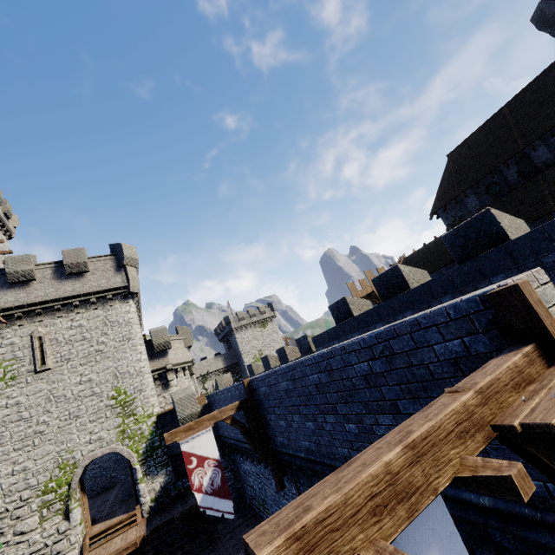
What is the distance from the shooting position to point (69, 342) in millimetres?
18109

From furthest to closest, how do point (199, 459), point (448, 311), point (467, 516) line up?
point (199, 459), point (467, 516), point (448, 311)

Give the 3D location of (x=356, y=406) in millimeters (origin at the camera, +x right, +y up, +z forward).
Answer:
(1633, -2650, 5711)

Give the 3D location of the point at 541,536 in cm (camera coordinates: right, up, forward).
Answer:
(318, -312, 334)

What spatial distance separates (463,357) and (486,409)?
5.75 ft

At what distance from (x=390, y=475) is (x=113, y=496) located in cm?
3251

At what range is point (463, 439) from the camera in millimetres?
1923

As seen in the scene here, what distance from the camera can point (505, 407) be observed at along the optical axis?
2.21 metres

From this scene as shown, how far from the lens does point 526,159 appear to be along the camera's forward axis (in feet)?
78.5

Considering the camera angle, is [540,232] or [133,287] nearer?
[540,232]

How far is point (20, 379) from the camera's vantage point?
54.0ft

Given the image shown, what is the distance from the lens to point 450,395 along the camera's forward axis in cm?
223

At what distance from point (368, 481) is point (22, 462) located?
21675mm

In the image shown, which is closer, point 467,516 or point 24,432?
point 467,516

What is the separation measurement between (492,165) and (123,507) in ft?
131

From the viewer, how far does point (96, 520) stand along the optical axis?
17125 millimetres

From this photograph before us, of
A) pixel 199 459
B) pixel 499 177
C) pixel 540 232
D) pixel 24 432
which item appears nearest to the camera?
pixel 540 232

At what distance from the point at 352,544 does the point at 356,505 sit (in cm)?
16

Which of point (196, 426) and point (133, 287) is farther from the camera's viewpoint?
point (133, 287)

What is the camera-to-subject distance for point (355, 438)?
5941 mm

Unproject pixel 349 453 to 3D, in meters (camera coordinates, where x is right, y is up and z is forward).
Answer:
(1.63, -3.97, 6.24)

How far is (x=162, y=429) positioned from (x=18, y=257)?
14.7 meters

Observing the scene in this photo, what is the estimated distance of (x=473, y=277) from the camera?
21.9ft
